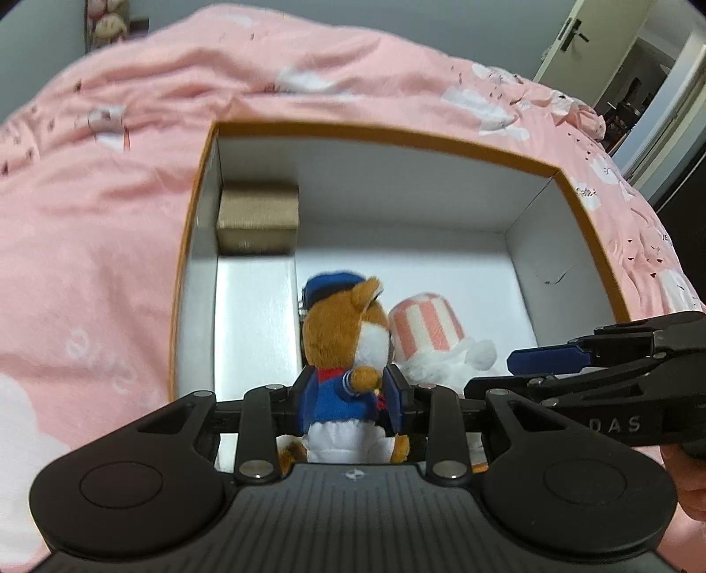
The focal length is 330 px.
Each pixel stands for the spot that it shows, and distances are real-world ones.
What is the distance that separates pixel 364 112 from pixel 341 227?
202 mm

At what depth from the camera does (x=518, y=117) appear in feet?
2.139

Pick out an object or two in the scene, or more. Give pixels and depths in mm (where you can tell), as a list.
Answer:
- white slab (253, 325): 214 mm
- small gold box (259, 217): 219 mm
- open door (587, 39)
- brown fox plush (348, 348): 178 mm

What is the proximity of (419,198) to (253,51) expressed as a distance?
0.316 meters

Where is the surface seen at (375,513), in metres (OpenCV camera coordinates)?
(0.004, 0.038, 0.048)

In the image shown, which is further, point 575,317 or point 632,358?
point 575,317

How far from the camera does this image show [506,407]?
0.277 ft

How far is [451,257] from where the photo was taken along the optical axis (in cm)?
31.1

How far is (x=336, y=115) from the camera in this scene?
382 mm

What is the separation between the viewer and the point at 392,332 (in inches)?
8.71

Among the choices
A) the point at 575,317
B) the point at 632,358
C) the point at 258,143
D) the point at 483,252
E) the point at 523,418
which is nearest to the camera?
the point at 523,418

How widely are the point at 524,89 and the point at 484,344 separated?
40.94 inches

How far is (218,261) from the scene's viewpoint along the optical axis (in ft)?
0.747

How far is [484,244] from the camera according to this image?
329mm

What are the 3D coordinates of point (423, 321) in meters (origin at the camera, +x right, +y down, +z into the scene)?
(0.045, 0.018, 0.211)

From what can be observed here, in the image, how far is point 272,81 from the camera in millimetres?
362

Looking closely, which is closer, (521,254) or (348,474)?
(348,474)

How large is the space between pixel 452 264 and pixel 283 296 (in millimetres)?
168
